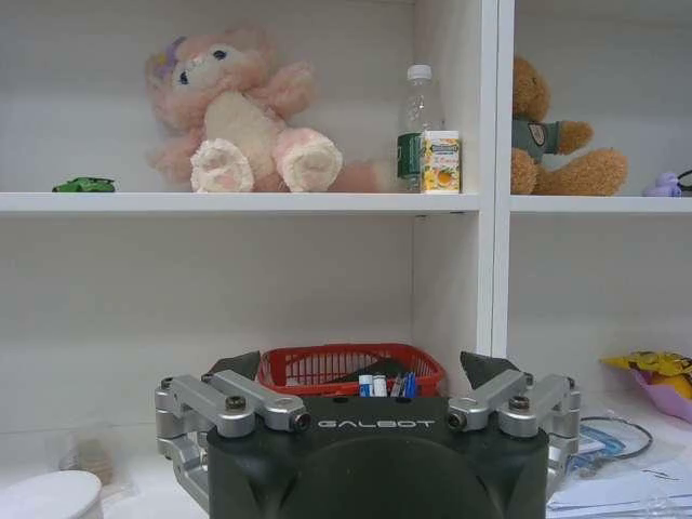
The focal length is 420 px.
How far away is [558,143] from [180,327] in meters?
0.66

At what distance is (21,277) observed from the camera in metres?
0.63

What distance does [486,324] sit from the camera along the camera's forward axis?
0.49 m

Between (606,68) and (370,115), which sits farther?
(606,68)

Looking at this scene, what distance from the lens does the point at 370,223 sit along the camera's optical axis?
0.70m

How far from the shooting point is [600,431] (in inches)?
22.74

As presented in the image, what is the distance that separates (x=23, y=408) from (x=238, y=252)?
40.3 centimetres

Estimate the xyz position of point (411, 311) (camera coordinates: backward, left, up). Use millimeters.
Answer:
(-722, -118, -84)

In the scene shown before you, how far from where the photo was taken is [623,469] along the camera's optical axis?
0.51m

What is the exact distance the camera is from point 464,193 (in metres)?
0.51

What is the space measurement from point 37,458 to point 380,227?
59.4 cm

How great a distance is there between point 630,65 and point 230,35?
0.69 metres

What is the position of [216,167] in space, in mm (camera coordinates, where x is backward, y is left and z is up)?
(-474, 140, 107)

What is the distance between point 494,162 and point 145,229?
508 mm

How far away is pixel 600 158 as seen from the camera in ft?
1.76

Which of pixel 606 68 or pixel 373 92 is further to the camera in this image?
pixel 606 68

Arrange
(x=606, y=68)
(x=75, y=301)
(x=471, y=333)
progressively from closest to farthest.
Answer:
(x=471, y=333) → (x=75, y=301) → (x=606, y=68)

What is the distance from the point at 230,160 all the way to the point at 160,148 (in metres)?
0.15

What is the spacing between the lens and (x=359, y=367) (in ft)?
2.31

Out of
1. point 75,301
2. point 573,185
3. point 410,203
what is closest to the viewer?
point 410,203

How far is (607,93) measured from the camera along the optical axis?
2.454 feet

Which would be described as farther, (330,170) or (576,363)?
(576,363)

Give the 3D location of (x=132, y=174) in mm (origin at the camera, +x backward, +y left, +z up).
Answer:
(-640, 318, 134)
